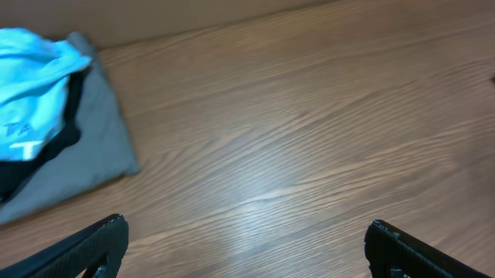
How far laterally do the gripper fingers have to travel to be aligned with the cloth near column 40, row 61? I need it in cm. left by 28.7 cm
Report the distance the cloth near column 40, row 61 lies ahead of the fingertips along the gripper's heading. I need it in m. roughly 0.284 m
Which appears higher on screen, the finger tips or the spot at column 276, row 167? the spot at column 276, row 167
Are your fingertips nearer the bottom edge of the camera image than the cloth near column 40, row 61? yes
